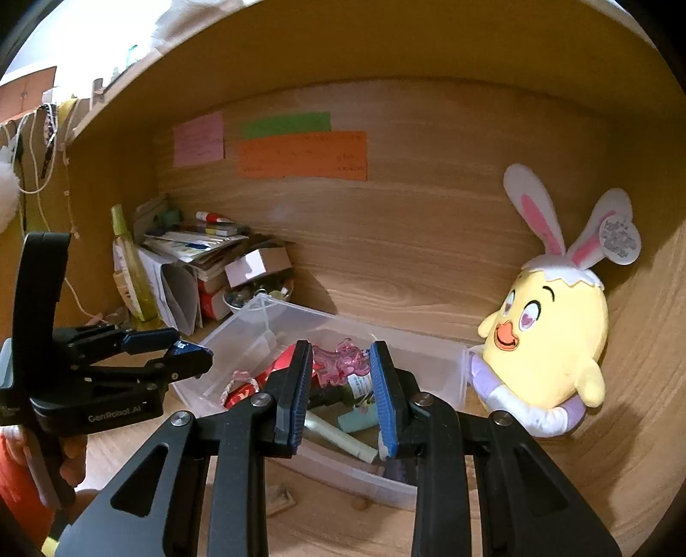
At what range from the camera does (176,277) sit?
32.9cm

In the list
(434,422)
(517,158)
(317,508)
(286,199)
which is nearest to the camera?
(434,422)

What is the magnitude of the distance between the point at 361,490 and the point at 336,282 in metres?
0.291

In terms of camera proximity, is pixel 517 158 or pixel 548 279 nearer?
pixel 548 279

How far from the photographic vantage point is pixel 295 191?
0.360m

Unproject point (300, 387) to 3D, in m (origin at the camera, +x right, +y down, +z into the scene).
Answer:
(-0.013, 0.035, 0.085)

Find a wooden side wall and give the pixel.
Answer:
[643,300]

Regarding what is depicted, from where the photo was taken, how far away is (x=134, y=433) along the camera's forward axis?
0.679 feet

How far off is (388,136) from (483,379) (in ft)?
0.936

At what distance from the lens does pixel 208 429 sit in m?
0.064

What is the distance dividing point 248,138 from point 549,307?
43.8cm

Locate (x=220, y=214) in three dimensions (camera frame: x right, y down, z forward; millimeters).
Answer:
(-211, -125, 430)

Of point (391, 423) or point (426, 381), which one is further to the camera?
point (426, 381)

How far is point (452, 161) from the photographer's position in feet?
0.866

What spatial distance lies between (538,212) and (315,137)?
28.7 cm

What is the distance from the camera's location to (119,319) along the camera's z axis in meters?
0.384

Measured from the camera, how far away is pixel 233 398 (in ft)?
0.873

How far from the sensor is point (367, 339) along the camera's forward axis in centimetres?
29.3
